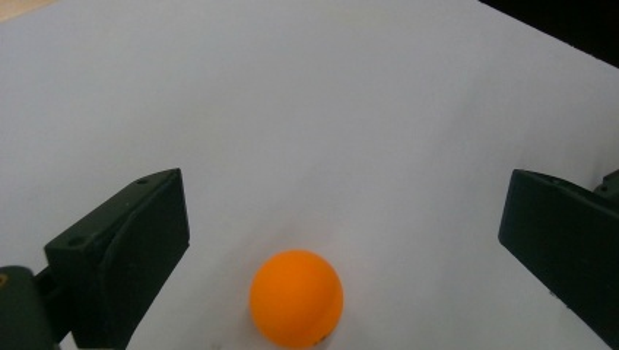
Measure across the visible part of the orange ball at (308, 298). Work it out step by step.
Physical span ~ 3.8 cm
Opposite edges: (250, 298), (342, 298)
Apparent span = 342 - 250 = 92 px
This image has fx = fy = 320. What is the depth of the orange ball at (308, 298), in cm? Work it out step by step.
Depth = focal length * physical span / apparent span = 320 * 3.8 / 92 = 13.2 cm
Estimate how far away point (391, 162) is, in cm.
20.8
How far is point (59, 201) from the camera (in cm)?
16.2
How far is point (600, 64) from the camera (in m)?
0.304
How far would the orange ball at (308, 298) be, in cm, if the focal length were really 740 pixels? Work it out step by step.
Depth = focal length * physical span / apparent span = 740 * 3.8 / 92 = 30.6 cm
